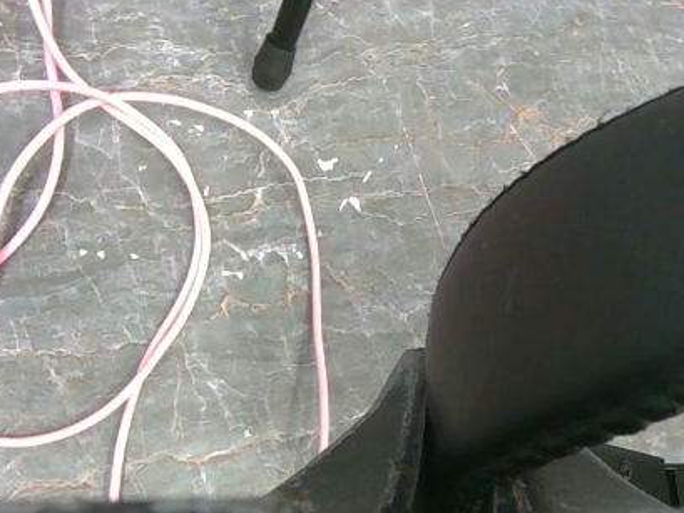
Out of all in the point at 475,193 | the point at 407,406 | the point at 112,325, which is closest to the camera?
the point at 407,406

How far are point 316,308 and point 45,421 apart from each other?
12.6cm

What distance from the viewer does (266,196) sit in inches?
14.71

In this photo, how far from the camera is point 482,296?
86 millimetres

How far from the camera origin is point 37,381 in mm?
324

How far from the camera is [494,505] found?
8.1 cm

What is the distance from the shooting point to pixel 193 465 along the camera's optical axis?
334 millimetres

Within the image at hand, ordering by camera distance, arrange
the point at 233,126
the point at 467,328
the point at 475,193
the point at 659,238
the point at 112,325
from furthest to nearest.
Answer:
1. the point at 475,193
2. the point at 233,126
3. the point at 112,325
4. the point at 467,328
5. the point at 659,238

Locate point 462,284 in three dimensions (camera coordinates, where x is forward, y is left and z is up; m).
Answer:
(0.092, -0.016, -0.004)

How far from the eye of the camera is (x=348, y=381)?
1.196 ft

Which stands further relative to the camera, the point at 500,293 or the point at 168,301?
the point at 168,301

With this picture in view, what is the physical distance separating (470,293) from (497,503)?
25 mm

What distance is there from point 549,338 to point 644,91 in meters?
0.463

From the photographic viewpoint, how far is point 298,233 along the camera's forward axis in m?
0.374

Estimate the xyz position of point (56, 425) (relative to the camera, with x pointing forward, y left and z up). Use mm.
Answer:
(322, 117, -71)

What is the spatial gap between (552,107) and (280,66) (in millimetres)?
178

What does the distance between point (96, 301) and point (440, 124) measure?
205mm

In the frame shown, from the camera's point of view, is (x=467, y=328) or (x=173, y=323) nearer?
(x=467, y=328)

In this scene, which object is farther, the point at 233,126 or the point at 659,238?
the point at 233,126

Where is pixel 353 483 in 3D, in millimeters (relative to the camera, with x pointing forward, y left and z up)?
(84, -2, -26)

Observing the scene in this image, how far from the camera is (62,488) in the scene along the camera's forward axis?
0.317 metres

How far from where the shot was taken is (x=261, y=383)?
1.152ft

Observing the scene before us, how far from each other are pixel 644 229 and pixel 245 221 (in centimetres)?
30.9
